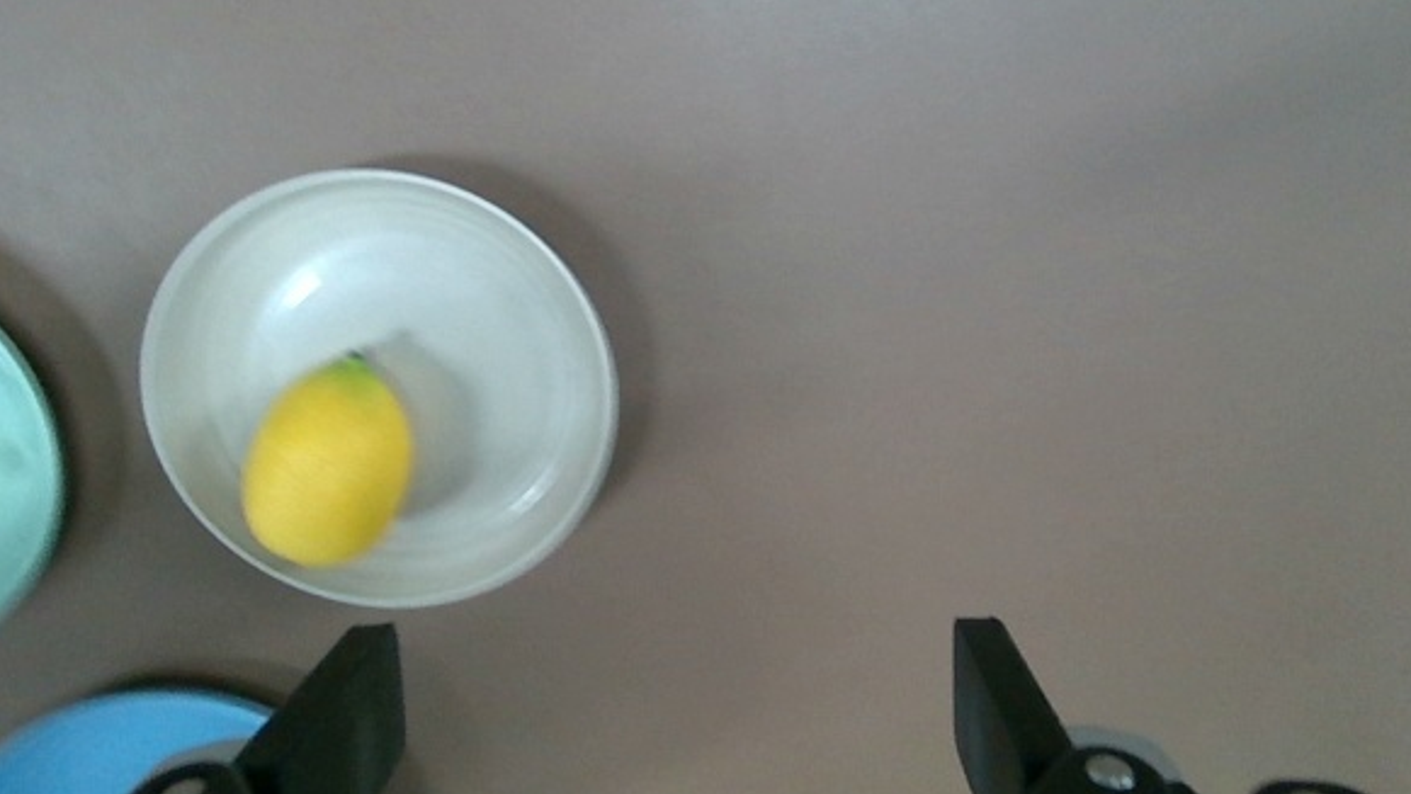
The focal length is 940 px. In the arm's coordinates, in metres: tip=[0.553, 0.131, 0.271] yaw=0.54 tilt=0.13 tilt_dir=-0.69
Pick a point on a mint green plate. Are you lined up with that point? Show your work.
Mint green plate: pixel (10, 447)
Where the gripper would land: (684, 281)
Gap right in the image ≈ -0.295 m
Gap up in the image ≈ -0.062 m
Image right, in the arm's axes = (cos(yaw), sin(yaw)) = (cos(0.54), sin(0.54)) = (0.858, 0.514)
Image up, in the arm's axes = (-sin(yaw), cos(yaw)) = (-0.514, 0.858)
Move = gap right × image right + gap up × image up = -0.295 × (0.858, 0.514) + (-0.062) × (-0.514, 0.858) = (-0.221, -0.205) m
New position = tip + move = (0.553, 0.131) + (-0.221, -0.205) = (0.332, -0.074) m
Distance to move = √((-0.221)² + (-0.205)²) = 0.301 m
Lined up (within 0.02 m)? 0.301 ≥ 0.02, so no
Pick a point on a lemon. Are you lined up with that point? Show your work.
Lemon: pixel (329, 464)
Where the gripper would land: (684, 281)
Gap right in the image ≈ -0.136 m
Gap up in the image ≈ -0.049 m
Image right, in the arm's axes = (cos(yaw), sin(yaw)) = (cos(0.54), sin(0.54)) = (0.858, 0.514)
Image up, in the arm's axes = (-sin(yaw), cos(yaw)) = (-0.514, 0.858)
Move = gap right × image right + gap up × image up = -0.136 × (0.858, 0.514) + (-0.049) × (-0.514, 0.858) = (-0.092, -0.112) m
New position = tip + move = (0.553, 0.131) + (-0.092, -0.112) = (0.461, 0.019) m
Distance to move = √((-0.092)² + (-0.112)²) = 0.145 m
Lined up (within 0.02 m)? 0.145 ≥ 0.02, so no
